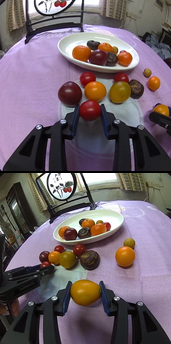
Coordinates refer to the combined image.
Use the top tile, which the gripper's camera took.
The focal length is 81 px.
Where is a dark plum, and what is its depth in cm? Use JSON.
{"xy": [69, 93], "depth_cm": 11.3}
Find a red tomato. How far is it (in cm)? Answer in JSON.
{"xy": [90, 110], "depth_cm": 10.4}
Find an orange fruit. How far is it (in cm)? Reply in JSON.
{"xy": [95, 91], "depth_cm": 12.3}
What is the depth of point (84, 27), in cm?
45.0
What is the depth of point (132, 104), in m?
0.14
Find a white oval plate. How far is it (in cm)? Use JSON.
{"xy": [67, 45], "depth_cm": 23.5}
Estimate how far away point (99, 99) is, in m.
0.13
